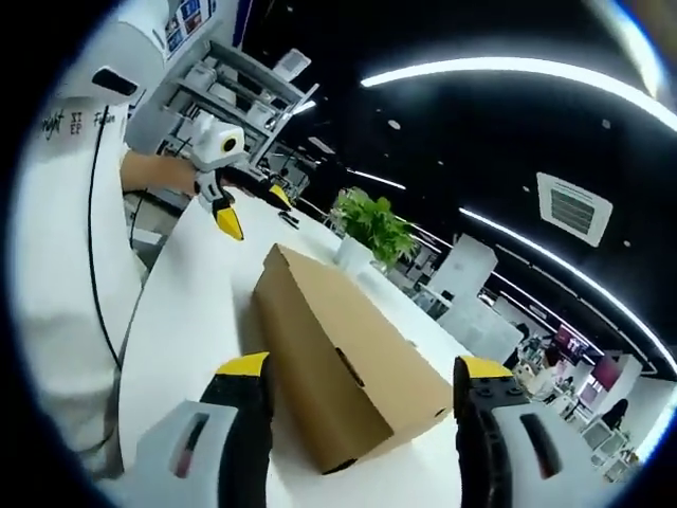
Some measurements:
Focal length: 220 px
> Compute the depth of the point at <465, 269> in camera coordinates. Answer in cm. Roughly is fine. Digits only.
478
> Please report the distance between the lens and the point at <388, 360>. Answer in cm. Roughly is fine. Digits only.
20
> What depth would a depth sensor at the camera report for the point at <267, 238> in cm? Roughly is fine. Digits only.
64
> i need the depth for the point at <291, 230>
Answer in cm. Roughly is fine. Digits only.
98
